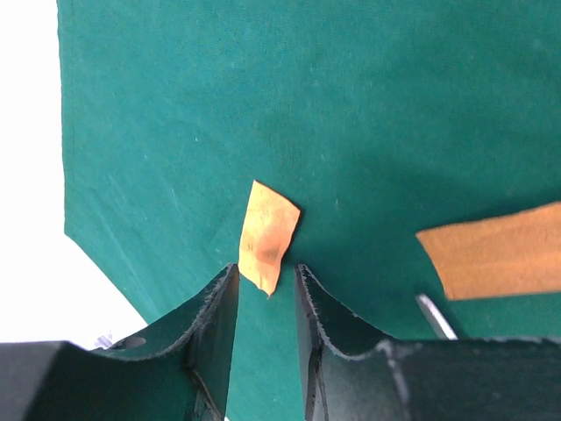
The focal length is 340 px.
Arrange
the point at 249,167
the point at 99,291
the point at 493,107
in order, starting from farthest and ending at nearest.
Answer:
the point at 99,291, the point at 249,167, the point at 493,107

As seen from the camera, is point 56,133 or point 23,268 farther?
point 23,268

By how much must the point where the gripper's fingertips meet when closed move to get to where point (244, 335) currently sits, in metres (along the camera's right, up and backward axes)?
(-0.016, -0.047, -0.052)

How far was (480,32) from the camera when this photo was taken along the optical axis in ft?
0.252

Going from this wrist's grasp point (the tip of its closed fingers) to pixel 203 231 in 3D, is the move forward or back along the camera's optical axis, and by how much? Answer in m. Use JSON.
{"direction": "forward", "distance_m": 0.030}

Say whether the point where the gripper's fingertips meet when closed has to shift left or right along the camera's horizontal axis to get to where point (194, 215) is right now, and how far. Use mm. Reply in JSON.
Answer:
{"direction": "left", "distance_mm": 39}

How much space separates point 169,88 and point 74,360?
135mm

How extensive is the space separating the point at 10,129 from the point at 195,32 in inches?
8.10

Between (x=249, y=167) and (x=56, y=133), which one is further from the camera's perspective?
(x=56, y=133)

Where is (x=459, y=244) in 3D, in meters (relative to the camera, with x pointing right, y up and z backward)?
(0.051, -0.009, -0.100)

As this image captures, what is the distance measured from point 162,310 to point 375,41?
9.35 inches

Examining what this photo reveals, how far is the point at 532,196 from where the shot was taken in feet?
0.276

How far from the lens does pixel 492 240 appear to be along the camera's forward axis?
94 millimetres

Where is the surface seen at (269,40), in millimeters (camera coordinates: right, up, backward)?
(-5, 55, -109)

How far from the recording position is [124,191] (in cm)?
21.3

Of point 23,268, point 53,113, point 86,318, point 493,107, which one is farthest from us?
point 86,318

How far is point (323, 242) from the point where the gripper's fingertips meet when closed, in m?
0.030

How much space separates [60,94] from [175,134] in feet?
0.356

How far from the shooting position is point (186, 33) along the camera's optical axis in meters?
0.128

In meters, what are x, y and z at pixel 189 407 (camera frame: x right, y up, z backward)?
(-0.019, -0.037, -0.065)

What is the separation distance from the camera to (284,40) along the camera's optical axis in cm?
10.6

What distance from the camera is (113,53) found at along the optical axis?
16.0 centimetres

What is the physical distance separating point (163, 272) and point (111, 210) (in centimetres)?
5.7

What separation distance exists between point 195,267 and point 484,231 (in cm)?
15.3

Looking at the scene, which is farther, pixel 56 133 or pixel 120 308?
pixel 120 308

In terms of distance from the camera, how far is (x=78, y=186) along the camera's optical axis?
0.827 feet

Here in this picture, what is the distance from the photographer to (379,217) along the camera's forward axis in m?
0.113
